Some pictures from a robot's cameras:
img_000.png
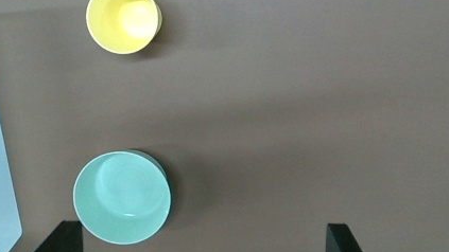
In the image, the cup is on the left.
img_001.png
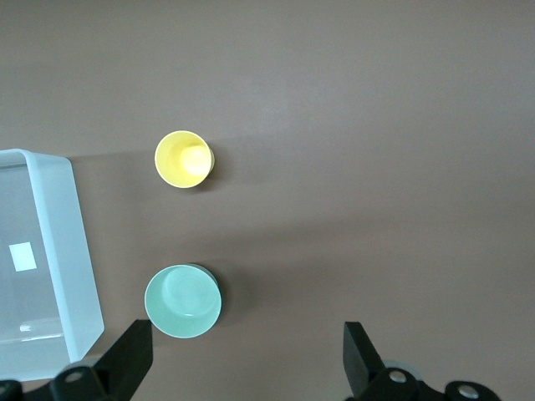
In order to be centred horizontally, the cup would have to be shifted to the right.
